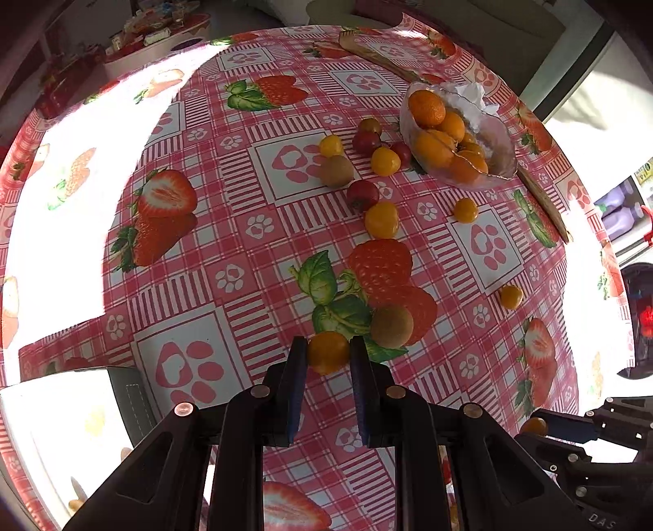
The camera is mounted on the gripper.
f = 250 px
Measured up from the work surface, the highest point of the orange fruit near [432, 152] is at 4 centimeters.
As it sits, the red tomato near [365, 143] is 2 centimeters tall.
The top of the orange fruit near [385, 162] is 2 centimeters above the work surface.
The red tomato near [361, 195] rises 2 centimeters from the work surface.
